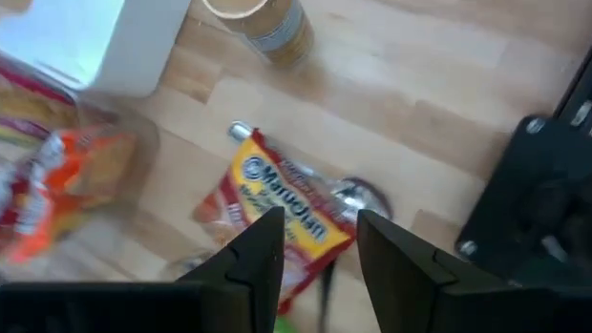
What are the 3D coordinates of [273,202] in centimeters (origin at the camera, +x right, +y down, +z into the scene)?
(-1.9, 3.1, 26.6)

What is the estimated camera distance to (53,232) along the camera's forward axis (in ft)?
0.823

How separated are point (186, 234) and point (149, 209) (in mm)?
55

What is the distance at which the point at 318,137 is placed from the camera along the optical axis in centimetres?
29.9

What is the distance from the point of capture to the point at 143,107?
350 millimetres

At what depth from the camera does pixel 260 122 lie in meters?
0.314

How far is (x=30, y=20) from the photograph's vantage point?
314mm

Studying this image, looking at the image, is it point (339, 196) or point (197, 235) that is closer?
point (339, 196)

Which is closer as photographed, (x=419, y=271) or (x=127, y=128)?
(x=419, y=271)

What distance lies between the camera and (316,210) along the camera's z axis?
0.262 metres

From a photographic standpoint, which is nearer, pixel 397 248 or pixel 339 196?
pixel 397 248

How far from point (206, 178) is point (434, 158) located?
22.5 centimetres

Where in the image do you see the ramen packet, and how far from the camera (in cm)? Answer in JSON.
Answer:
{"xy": [291, 202], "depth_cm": 26.3}

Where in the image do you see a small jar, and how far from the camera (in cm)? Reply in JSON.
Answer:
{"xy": [264, 22], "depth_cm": 21.3}

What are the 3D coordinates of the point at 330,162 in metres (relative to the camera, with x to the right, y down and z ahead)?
(0.033, -0.004, 0.295)

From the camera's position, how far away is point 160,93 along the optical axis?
34.4 centimetres

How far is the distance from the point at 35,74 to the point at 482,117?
0.396 m

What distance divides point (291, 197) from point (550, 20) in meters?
0.254

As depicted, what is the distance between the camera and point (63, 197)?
9.72 inches
